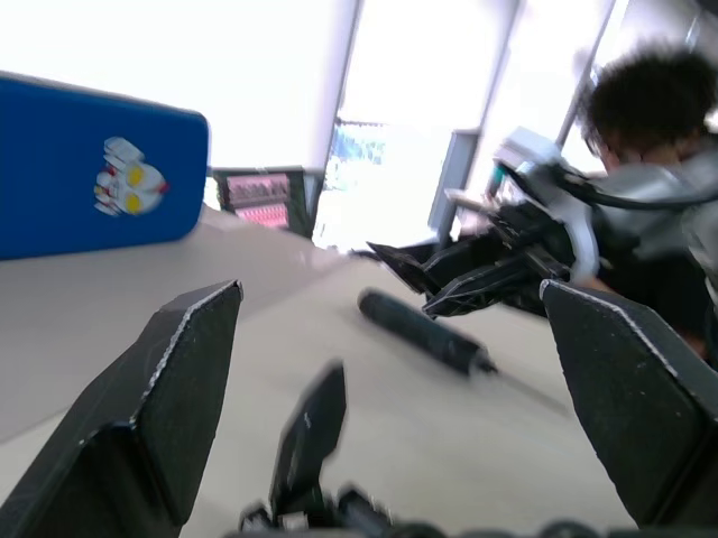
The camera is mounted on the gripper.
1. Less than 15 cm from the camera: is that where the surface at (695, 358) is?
yes
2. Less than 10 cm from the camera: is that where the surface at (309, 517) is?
no
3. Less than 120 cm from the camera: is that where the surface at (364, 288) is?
yes
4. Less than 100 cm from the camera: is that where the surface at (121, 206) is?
yes
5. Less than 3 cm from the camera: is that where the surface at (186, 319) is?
no
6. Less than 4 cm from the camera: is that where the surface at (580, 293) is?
no
